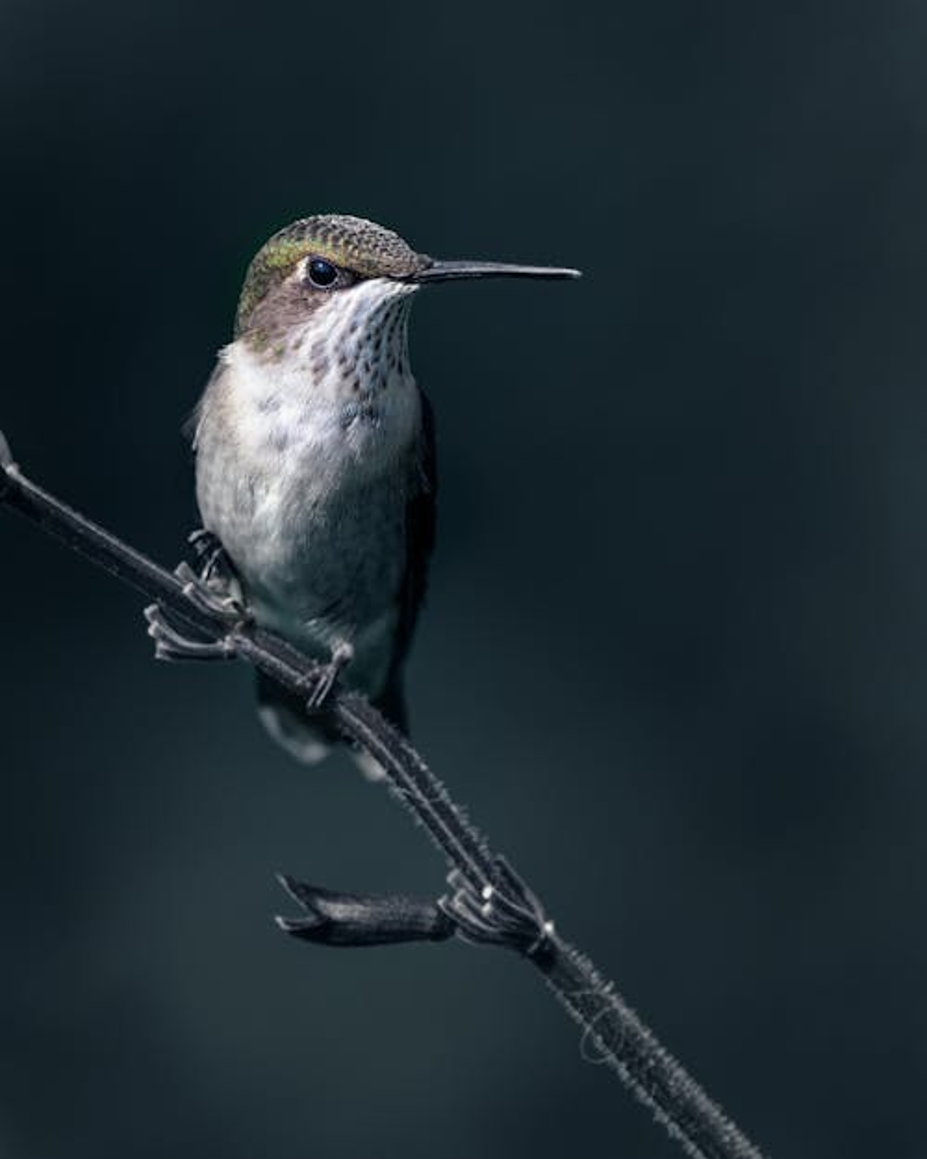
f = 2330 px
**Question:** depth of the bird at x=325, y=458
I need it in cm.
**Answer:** 27.6cm

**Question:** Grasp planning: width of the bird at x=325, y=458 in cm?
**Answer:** 2.8cm

